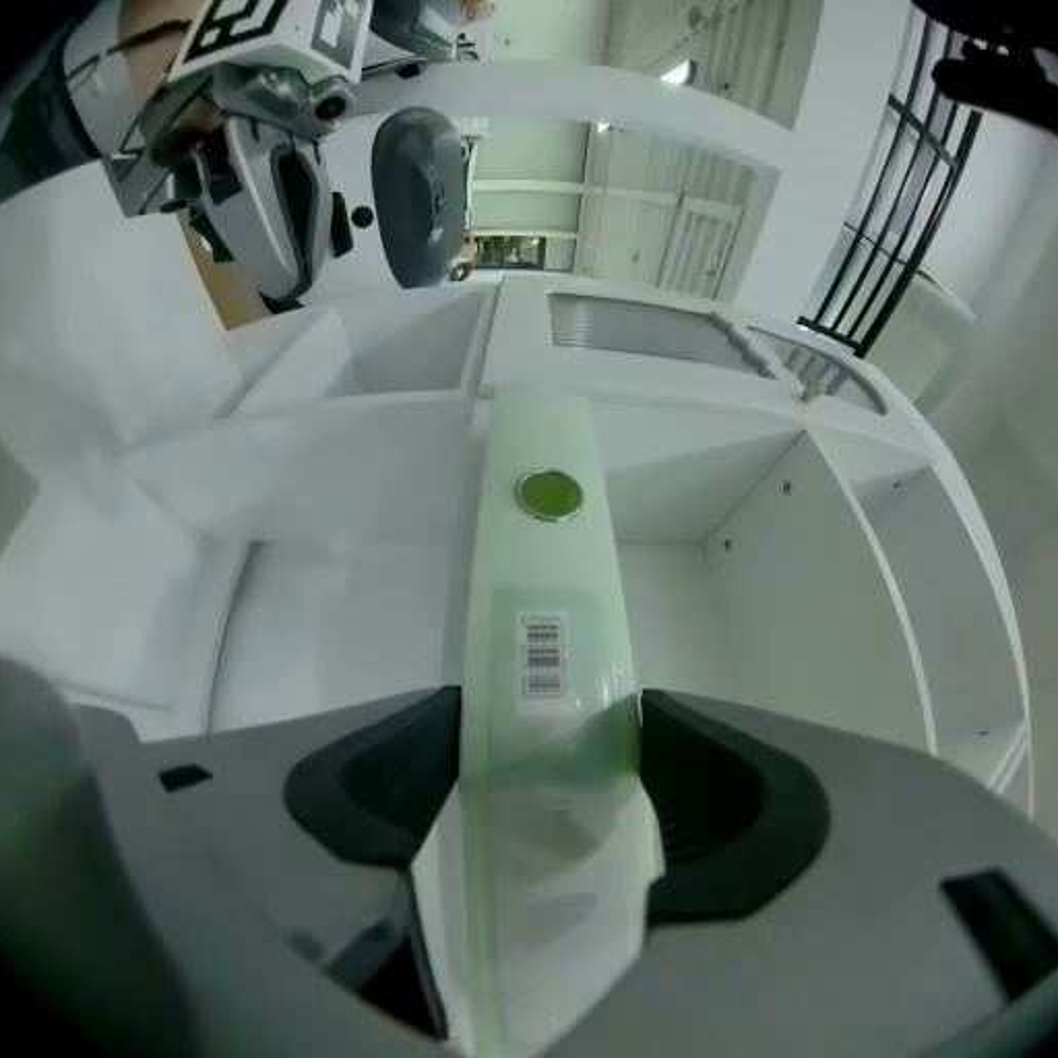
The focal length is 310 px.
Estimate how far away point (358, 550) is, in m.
0.401
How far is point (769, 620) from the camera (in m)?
0.298
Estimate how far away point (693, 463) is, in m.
0.298
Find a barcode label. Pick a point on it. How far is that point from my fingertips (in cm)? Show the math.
Where the fingertips would meet: pixel (530, 677), depth ≈ 10.7 cm
Barcode label: pixel (540, 637), depth ≈ 9.6 cm
Forward = object depth - fingertip depth = 9.6 - 10.7 = -1.1 cm
Right of the fingertips ≈ 0.4 cm
Down from the fingertips ≈ -1.9 cm
Distance = √(forward² + right² + down²) = √((-1.1)² + 0.4² + (-1.9)²) = 2.2 cm
